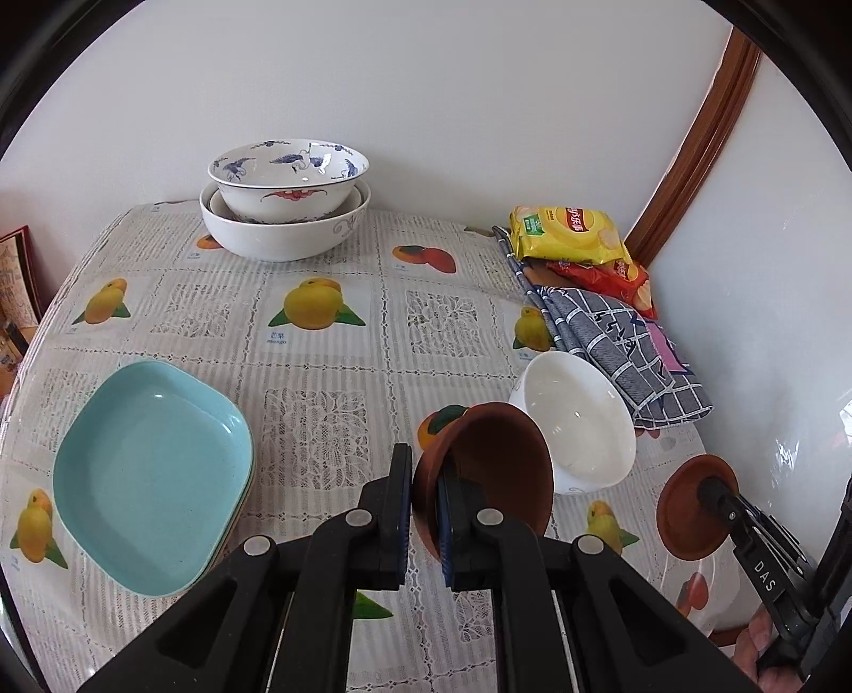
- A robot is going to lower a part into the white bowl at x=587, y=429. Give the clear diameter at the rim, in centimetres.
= 11.1
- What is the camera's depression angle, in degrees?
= 46
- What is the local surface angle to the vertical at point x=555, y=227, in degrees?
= 64
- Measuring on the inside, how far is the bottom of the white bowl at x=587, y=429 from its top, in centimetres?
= 5.6
